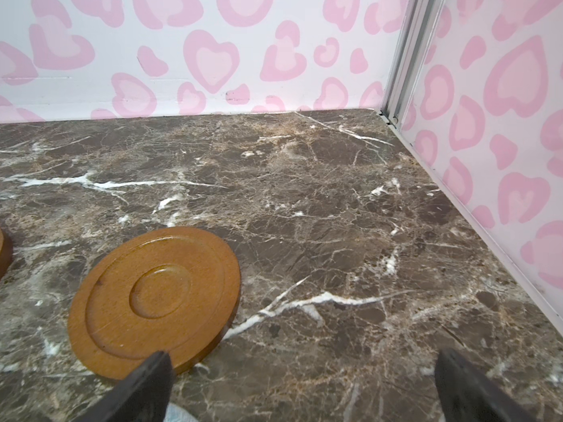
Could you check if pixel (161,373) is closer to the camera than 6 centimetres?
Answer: No
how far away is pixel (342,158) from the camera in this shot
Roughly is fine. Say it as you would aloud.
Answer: Thirty-three centimetres
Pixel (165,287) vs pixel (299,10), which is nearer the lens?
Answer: Pixel (165,287)
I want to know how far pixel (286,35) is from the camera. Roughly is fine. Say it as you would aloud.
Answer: Thirty-eight centimetres
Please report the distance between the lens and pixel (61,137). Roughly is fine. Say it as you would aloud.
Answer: Thirty-five centimetres
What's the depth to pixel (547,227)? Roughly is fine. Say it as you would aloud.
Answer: Twenty-five centimetres
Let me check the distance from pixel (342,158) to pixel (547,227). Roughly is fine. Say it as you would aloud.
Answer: Twenty-two centimetres
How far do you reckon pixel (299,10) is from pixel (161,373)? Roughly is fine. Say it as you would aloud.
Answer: Forty-one centimetres
